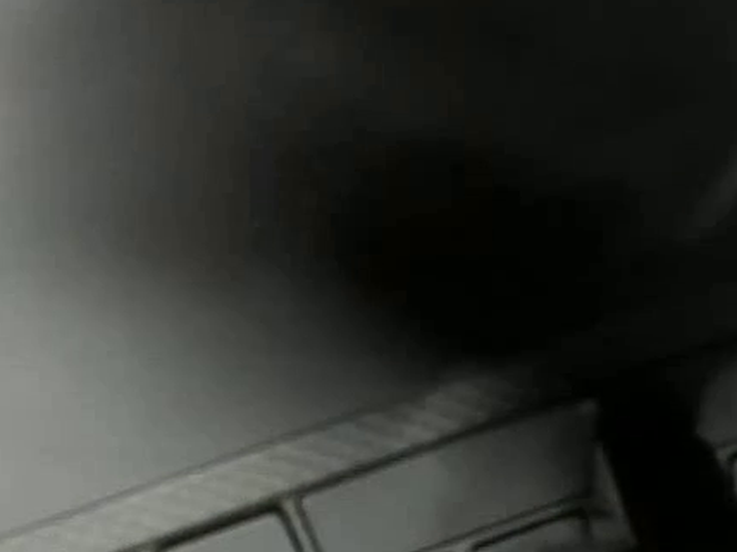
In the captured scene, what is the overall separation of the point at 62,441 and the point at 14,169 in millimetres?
35

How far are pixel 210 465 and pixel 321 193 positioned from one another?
3.8cm

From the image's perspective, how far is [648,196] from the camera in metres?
0.142

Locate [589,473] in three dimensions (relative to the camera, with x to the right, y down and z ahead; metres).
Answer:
(0.030, 0.027, 0.166)

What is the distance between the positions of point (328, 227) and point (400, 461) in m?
0.037

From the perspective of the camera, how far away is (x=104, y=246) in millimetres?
131

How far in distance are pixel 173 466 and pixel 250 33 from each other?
0.178 ft

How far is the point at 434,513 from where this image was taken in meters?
0.163

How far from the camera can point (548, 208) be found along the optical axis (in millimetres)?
140

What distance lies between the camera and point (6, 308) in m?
0.132

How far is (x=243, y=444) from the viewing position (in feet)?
0.490

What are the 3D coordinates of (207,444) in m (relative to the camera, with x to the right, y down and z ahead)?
(-0.019, 0.020, 0.148)

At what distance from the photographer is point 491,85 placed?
0.427 feet

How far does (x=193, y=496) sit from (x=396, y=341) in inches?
1.24

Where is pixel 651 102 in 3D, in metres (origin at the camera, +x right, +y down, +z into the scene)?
(0.030, -0.018, 0.135)

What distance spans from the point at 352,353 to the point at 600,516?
0.047 metres

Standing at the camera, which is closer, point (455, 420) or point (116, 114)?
point (116, 114)

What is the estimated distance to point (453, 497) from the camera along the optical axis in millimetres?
163

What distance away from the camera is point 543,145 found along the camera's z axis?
0.135 metres
